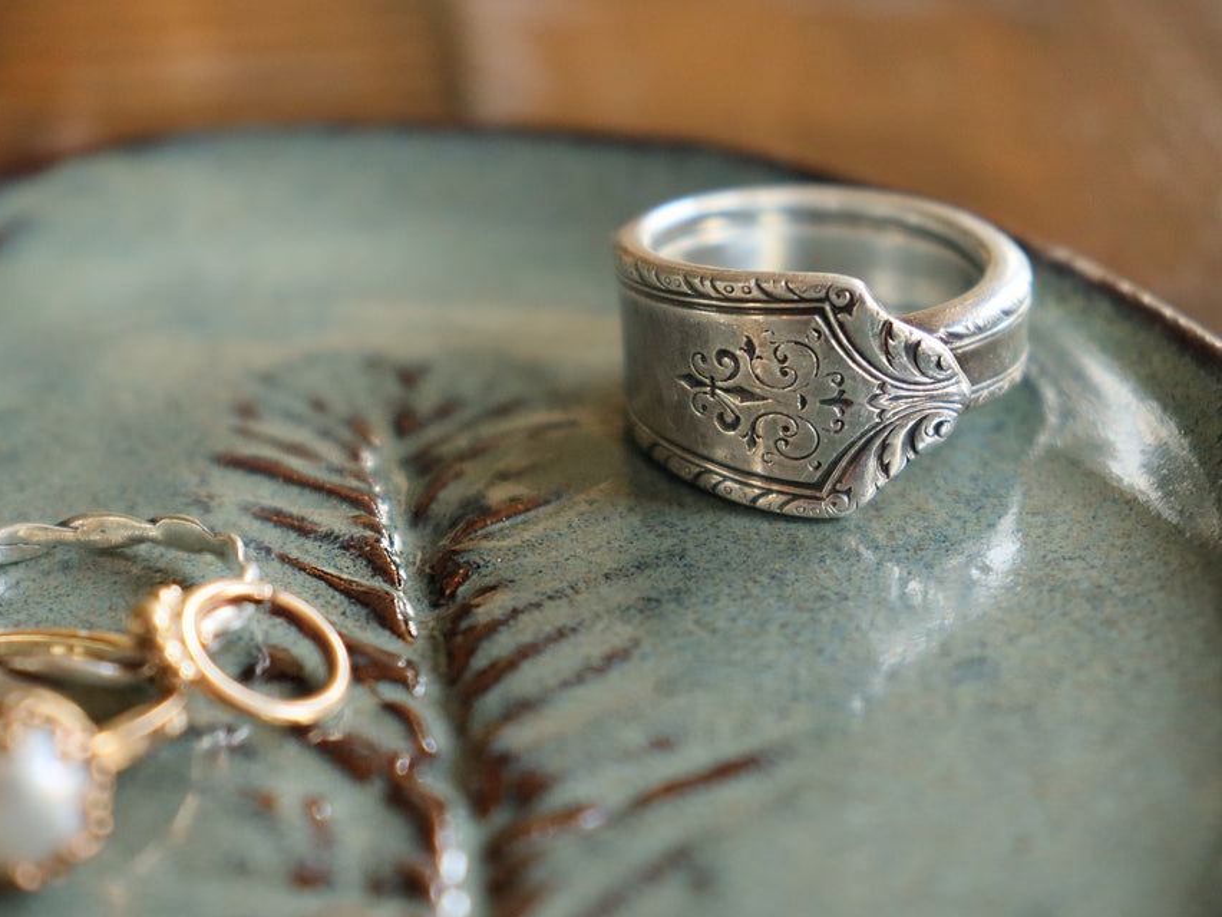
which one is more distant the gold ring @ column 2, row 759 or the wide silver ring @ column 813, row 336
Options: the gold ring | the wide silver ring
the wide silver ring
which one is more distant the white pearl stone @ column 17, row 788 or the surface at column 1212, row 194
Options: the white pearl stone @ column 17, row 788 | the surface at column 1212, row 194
the surface at column 1212, row 194
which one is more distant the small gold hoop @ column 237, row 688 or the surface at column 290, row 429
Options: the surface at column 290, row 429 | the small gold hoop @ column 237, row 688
the surface at column 290, row 429
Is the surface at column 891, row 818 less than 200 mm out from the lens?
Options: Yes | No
Yes
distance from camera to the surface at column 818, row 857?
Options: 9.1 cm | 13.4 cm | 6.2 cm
9.1 cm
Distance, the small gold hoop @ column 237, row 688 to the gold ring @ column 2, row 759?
1.4 cm
